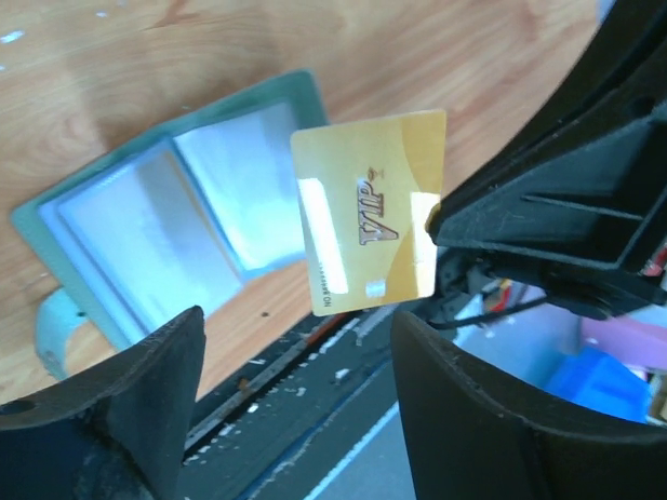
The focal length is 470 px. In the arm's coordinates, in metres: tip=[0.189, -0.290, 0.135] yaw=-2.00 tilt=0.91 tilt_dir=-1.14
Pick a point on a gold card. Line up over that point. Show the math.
Gold card: at (368, 162)
Where the gripper would land: (152, 253)
Error right in the image ≈ 0.034 m
Error up in the image ≈ 0.049 m
Image right, in the arm's axes = (cos(yaw), sin(yaw)) = (cos(-2.00), sin(-2.00)) = (-0.416, -0.909)
Image up, in the arm's axes = (-sin(yaw), cos(yaw)) = (0.909, -0.416)
Move = error right × image right + error up × image up = 0.034 × (-0.416, -0.909) + 0.049 × (0.909, -0.416) = (0.030, -0.051) m
New position = tip + move = (0.189, -0.290) + (0.030, -0.051) = (0.219, -0.341) m
Length of the move = √(0.030² + (-0.051)²) = 0.059 m
Already lined up (within 0.02 m)? 0.059 ≥ 0.02, so no
